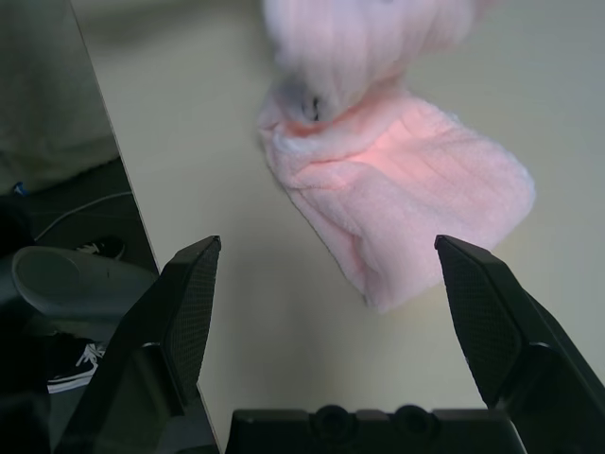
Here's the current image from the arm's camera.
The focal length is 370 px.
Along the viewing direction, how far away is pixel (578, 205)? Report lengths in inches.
9.8in
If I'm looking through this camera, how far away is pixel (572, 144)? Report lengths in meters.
0.279m
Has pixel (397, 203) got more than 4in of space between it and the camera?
yes
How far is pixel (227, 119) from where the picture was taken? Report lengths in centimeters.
30.8cm
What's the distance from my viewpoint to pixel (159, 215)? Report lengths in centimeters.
25.7cm
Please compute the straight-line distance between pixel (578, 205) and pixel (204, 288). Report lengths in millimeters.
261mm
